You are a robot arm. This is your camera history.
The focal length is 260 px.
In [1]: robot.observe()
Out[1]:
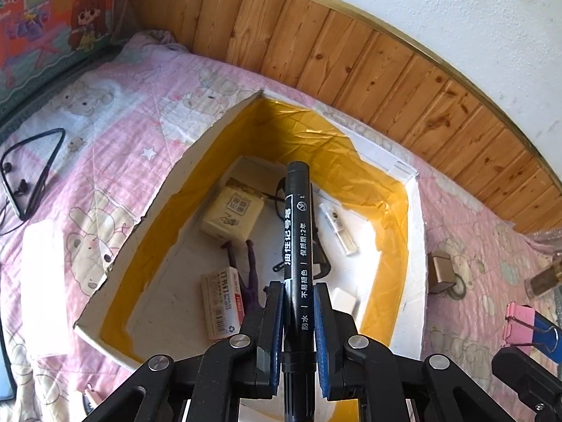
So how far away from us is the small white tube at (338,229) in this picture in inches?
14
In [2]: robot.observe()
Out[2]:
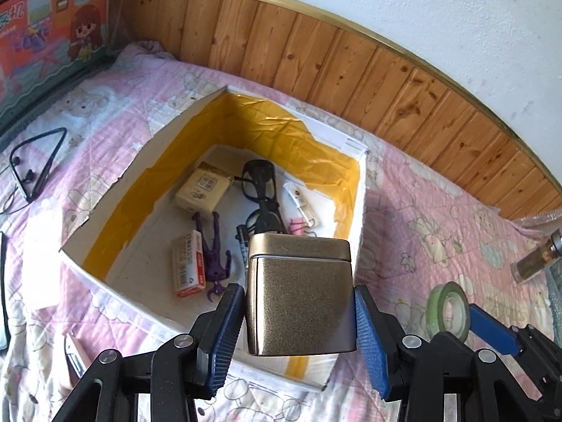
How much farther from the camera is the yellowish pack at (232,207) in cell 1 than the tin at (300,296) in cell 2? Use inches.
7
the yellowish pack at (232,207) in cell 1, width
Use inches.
2
